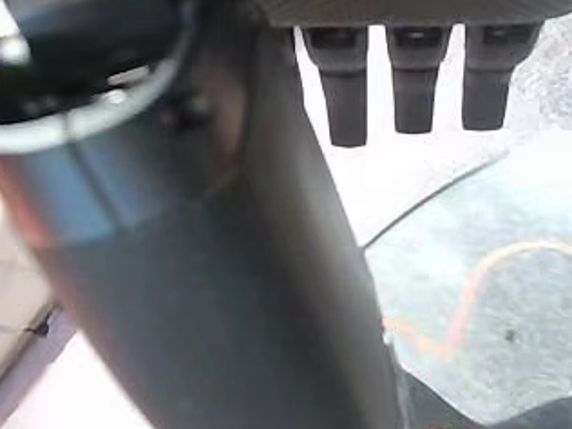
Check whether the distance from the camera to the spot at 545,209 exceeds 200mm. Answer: yes
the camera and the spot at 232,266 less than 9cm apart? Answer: yes
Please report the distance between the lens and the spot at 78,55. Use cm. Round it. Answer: about 6cm
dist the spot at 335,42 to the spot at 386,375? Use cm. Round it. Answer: about 7cm
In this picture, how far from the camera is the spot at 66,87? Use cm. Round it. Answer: about 6cm
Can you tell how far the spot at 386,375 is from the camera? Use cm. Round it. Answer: about 8cm
